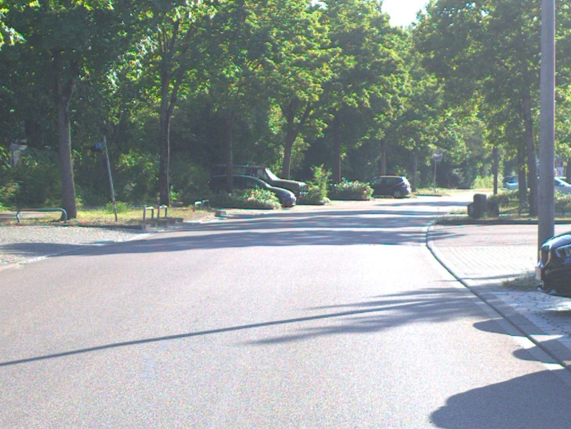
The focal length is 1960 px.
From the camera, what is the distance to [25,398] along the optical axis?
13.2 m

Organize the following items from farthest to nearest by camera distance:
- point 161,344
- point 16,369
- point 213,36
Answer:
point 213,36, point 161,344, point 16,369

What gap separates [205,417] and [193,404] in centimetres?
77

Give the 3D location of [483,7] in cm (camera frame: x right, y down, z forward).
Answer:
(628, -652, 6198)

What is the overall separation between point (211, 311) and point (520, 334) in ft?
12.0

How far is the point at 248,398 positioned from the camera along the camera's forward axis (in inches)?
519

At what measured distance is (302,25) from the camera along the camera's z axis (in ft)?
239

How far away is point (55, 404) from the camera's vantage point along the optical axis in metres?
12.8

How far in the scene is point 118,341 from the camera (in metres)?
17.3

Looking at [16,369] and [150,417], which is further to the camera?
[16,369]

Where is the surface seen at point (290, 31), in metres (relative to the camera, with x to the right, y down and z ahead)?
(0.20, -6.55, 70.71)

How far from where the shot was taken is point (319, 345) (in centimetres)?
1718

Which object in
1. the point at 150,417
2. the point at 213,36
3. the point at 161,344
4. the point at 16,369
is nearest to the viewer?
the point at 150,417

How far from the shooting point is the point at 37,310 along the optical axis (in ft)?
70.3

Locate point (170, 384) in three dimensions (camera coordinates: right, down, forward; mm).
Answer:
(-828, 1210, 14086)

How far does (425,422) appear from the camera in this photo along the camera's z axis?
472 inches

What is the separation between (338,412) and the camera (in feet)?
41.3

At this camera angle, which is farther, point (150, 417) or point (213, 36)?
point (213, 36)

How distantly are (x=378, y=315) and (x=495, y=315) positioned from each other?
1252mm

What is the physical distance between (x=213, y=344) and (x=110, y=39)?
1467 inches

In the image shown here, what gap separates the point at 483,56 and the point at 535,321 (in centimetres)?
4281

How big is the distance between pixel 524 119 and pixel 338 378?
63.2 metres

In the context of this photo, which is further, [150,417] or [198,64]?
[198,64]
